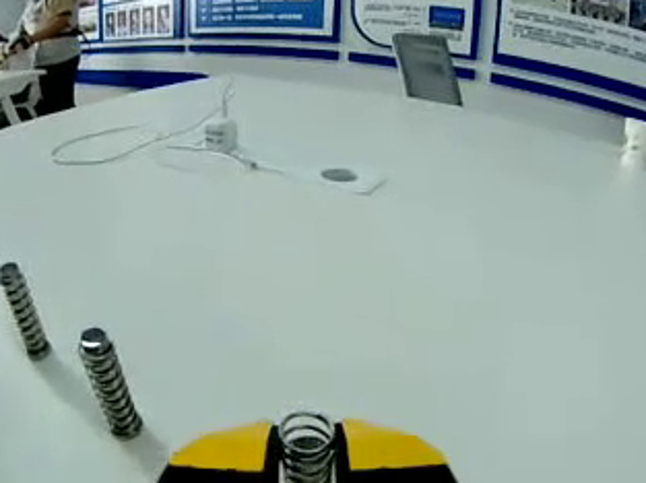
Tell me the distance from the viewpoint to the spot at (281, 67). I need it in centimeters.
Approx. 245.6 cm
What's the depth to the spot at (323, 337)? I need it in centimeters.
Approx. 24.6 cm
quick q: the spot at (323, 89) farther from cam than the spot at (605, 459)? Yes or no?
Yes
